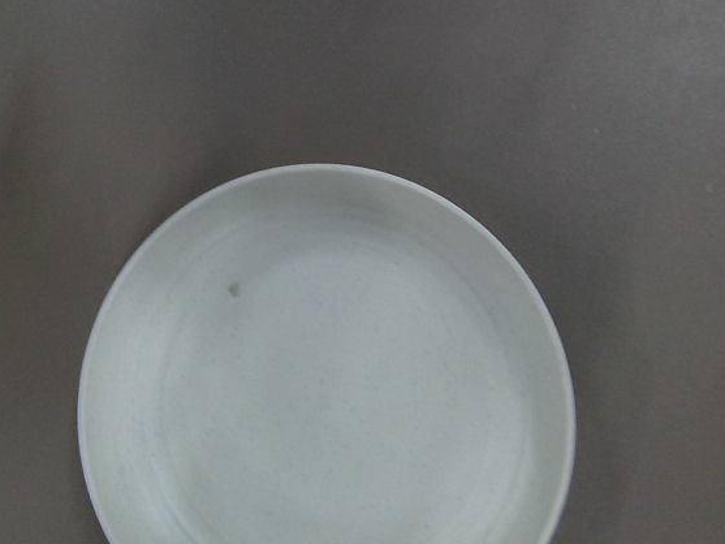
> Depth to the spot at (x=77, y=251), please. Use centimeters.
roughly 24.9 cm
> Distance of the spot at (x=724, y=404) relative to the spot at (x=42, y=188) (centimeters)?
roughly 28.7 cm
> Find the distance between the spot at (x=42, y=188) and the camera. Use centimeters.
roughly 25.2 cm
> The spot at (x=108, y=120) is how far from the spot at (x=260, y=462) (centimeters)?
roughly 15.7 cm
